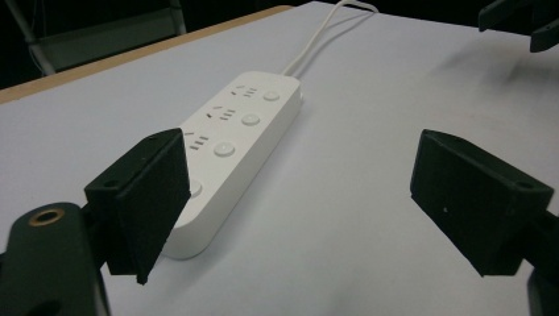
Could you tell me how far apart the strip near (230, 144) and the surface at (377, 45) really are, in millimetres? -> 360 millimetres
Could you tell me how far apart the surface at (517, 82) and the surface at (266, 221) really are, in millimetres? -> 365 millimetres
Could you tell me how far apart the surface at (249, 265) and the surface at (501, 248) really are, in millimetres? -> 133 millimetres
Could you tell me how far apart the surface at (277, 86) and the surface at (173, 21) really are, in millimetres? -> 1826 millimetres
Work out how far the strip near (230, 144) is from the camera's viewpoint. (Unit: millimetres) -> 211 millimetres
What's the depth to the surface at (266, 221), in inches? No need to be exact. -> 8 inches
